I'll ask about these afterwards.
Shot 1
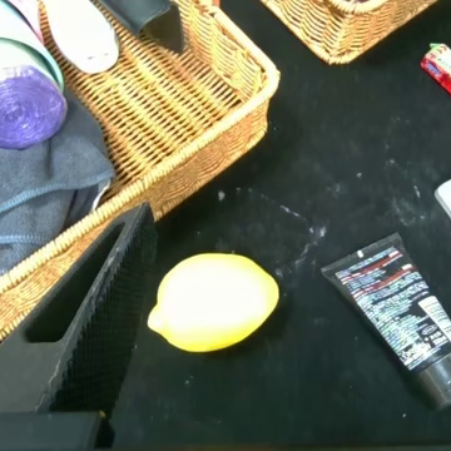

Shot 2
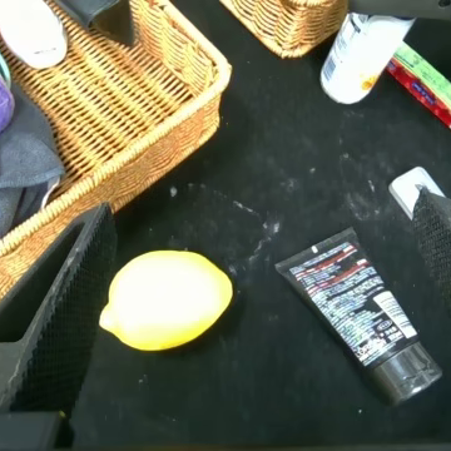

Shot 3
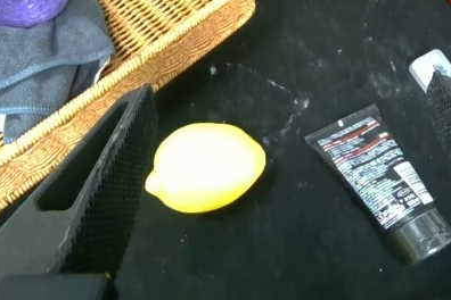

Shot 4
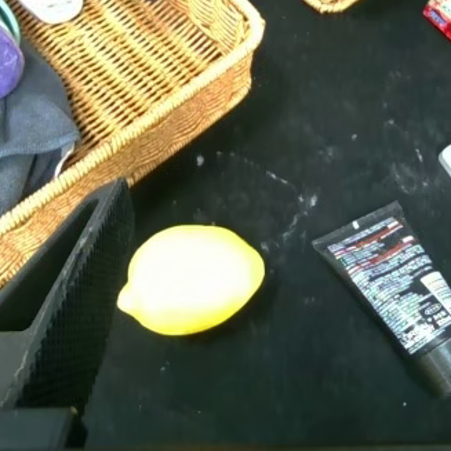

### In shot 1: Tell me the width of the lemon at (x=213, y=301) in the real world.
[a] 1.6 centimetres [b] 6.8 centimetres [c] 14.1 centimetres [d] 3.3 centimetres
b

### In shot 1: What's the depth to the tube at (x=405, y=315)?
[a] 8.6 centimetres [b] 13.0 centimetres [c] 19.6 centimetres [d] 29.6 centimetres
d

